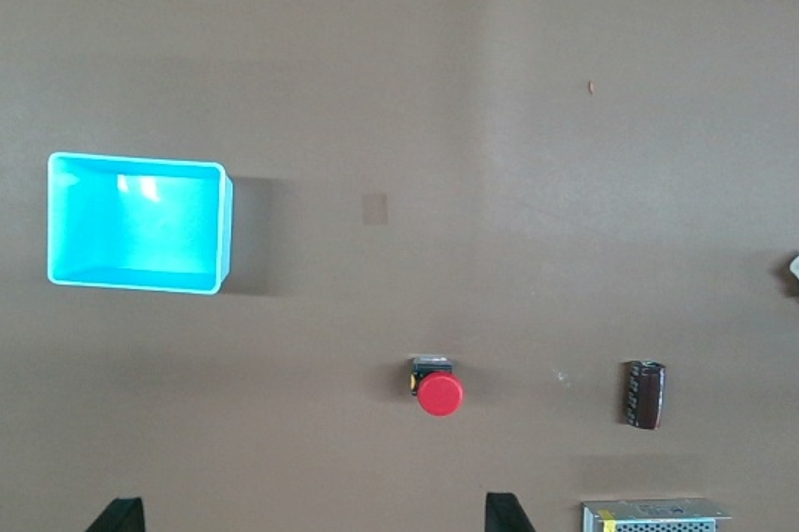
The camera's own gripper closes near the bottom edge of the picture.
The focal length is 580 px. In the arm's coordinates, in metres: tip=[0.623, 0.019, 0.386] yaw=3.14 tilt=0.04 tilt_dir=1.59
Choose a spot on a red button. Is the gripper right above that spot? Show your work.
Red button: at (441, 389)
Where the gripper would land: (344, 304)
Offset right in the picture ≈ 0.083 m
Offset up in the picture ≈ -0.065 m
Picture right, in the arm's axes = (cos(yaw), sin(yaw)) = (cos(3.14), sin(3.14)) = (-1.000, 0.002)
Picture up, in the arm's axes = (-sin(yaw), cos(yaw)) = (-0.002, -1.000)
Move = offset right × picture right + offset up × picture up = 0.083 × (-1.000, 0.002) + (-0.065) × (-0.002, -1.000) = (-0.083, 0.065) m
Goal = tip + move = (0.623, 0.019) + (-0.083, 0.065) = (0.540, 0.084) m
Length of the move = √((-0.083)² + 0.065²) = 0.105 m
Lined up (within 0.02 m)? 0.105 ≥ 0.02, so no
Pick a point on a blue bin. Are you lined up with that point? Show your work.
Blue bin: at (136, 224)
Where the gripper would land: (344, 304)
Offset right in the picture ≈ -0.196 m
Offset up in the picture ≈ 0.082 m
Picture right, in the arm's axes = (cos(yaw), sin(yaw)) = (cos(3.14), sin(3.14)) = (-1.000, 0.002)
Picture up, in the arm's axes = (-sin(yaw), cos(yaw)) = (-0.002, -1.000)
Move = offset right × picture right + offset up × picture up = -0.196 × (-1.000, 0.002) + 0.082 × (-0.002, -1.000) = (0.196, -0.082) m
Goal = tip + move = (0.623, 0.019) + (0.196, -0.082) = (0.819, -0.063) m
Length of the move = √(0.196² + (-0.082)²) = 0.212 m
Lined up (within 0.02 m)? 0.212 ≥ 0.02, so no
